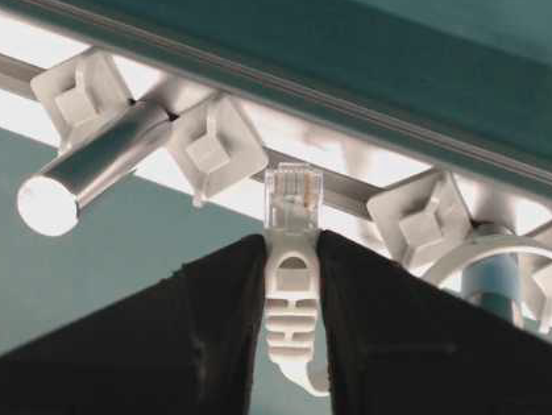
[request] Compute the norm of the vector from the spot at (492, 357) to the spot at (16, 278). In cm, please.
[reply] Approximately 20.4 cm.
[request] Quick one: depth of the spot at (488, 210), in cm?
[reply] The spot at (488, 210) sits about 19.1 cm away.
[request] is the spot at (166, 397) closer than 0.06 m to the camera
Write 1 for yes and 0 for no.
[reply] 0
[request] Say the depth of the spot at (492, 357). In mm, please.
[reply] Approximately 90 mm.
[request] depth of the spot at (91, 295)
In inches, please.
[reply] About 10.3 in.
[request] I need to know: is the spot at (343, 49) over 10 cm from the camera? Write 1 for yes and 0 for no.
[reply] 1
